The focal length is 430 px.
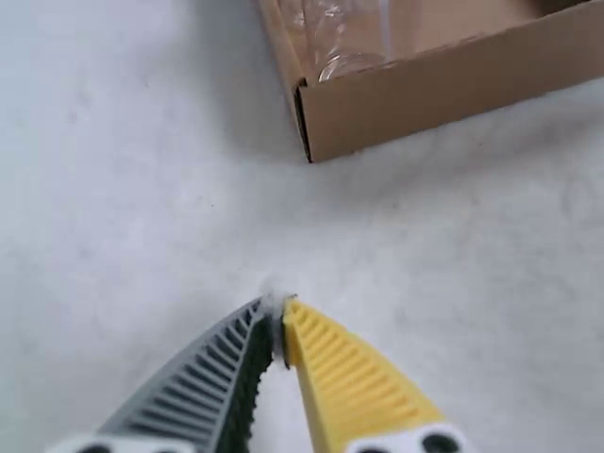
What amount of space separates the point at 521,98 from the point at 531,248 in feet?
0.226

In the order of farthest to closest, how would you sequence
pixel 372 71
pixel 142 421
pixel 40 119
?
pixel 40 119, pixel 372 71, pixel 142 421

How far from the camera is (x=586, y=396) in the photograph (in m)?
0.144

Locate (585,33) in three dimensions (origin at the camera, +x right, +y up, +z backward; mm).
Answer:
(105, 72, -157)

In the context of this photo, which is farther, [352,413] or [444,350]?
[444,350]

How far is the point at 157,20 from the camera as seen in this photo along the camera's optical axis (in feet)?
0.754

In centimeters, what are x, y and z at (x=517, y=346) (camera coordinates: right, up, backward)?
(7.6, -4.2, -15.2)

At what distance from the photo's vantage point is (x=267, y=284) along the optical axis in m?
0.169

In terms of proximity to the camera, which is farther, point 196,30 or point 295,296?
point 196,30

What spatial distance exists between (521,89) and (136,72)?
0.593 ft

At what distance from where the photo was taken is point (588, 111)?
182mm

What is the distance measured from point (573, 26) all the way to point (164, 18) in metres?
0.192

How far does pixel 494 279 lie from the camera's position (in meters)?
0.161

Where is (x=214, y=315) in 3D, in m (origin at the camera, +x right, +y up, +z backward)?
(-0.035, -0.034, -0.167)

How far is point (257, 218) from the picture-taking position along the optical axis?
0.180 metres

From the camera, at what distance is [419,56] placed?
0.143 m

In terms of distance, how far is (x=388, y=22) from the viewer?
0.214m

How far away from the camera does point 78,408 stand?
0.159m

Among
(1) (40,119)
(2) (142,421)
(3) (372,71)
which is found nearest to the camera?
(2) (142,421)

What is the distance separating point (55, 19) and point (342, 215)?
0.658 ft

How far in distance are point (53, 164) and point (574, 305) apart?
228 mm
